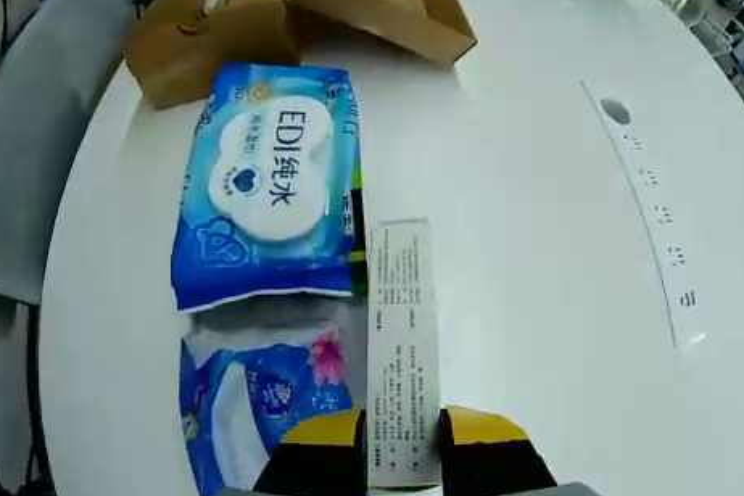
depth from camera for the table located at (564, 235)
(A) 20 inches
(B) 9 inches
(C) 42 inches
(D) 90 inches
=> B
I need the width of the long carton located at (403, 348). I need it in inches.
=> 1 inch
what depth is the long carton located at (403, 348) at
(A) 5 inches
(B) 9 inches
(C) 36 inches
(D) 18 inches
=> A
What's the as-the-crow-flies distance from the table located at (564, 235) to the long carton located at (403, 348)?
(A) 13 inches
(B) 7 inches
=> B
